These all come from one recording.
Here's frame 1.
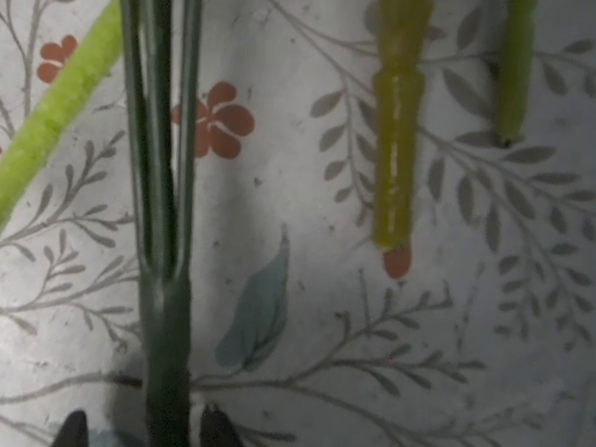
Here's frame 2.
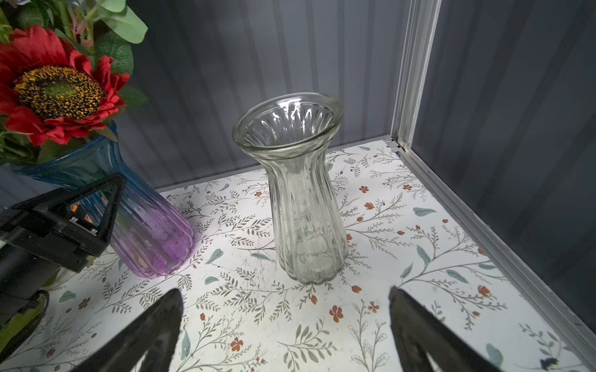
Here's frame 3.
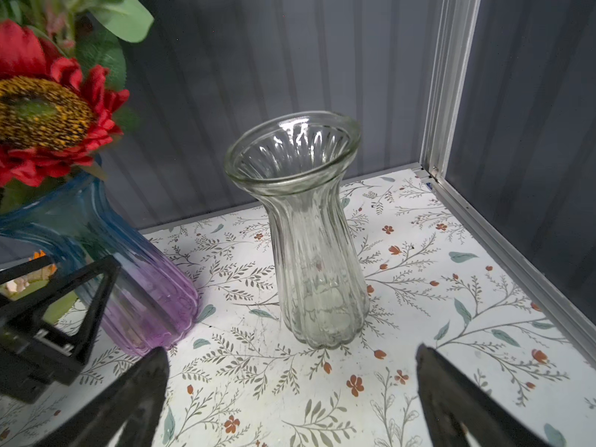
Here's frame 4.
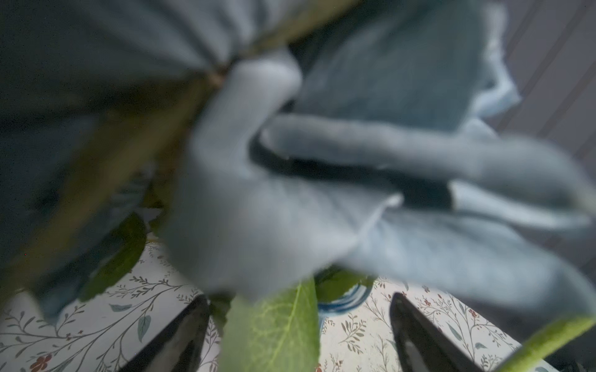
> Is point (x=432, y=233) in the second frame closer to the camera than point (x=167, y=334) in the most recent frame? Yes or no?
no
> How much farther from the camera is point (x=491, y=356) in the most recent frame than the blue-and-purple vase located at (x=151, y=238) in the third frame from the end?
6.8 cm
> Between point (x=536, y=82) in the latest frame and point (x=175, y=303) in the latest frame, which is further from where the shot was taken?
point (x=536, y=82) in the latest frame
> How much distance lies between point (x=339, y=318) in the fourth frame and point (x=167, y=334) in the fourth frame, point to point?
35.1 cm
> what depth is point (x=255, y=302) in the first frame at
10.6 cm
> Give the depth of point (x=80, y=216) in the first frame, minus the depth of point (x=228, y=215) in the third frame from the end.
-32.2 cm
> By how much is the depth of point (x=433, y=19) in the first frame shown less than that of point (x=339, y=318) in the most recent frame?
25.0 cm
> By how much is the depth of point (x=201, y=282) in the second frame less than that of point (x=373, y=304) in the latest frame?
7.4 cm
